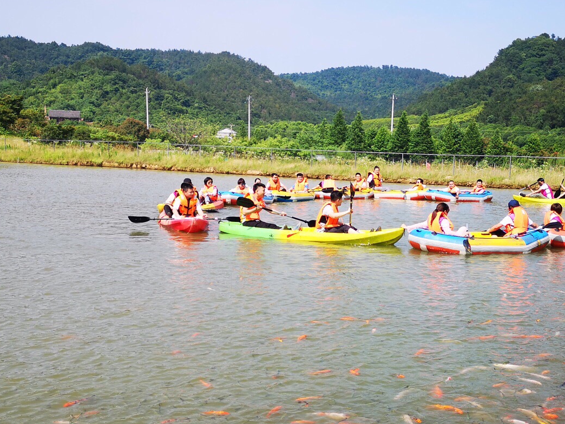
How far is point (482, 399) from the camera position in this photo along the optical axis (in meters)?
7.55

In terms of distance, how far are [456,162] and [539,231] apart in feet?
78.6

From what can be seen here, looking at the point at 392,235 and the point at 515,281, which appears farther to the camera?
the point at 392,235

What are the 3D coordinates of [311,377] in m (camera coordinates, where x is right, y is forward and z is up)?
(0.34, 8.32, -1.95)

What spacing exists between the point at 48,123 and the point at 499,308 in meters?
65.2

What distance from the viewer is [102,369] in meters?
8.66

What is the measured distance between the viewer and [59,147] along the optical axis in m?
53.3

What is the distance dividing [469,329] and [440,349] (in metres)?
1.23

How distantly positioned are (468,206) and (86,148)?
101 ft

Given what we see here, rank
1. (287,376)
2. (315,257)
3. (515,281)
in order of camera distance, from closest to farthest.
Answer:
(287,376)
(515,281)
(315,257)

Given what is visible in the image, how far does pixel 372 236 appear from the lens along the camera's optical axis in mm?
17983

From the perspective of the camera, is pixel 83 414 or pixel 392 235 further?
pixel 392 235

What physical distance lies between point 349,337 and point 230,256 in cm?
719

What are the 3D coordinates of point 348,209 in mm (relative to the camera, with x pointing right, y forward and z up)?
(2643, 28287, 100)

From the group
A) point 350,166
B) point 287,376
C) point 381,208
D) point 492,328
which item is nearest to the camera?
point 287,376

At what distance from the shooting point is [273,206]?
28073 mm

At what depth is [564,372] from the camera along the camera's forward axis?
8.45 meters

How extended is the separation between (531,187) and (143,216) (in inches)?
831

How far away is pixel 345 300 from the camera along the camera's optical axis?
488 inches

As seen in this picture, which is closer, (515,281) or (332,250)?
(515,281)

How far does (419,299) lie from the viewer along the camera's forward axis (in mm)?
12529

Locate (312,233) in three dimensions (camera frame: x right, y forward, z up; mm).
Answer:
(789, 18444, -564)

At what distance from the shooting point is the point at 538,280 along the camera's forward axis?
14.4 meters
